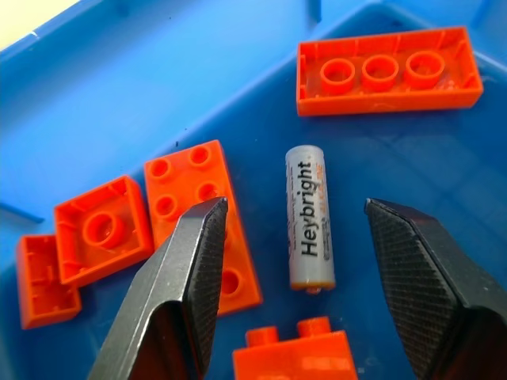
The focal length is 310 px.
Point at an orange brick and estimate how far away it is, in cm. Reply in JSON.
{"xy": [48, 302], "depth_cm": 10.3}
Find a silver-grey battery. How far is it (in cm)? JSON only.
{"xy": [310, 245], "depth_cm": 9.8}
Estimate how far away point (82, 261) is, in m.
0.109
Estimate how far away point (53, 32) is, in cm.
8.5
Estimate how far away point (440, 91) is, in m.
0.108
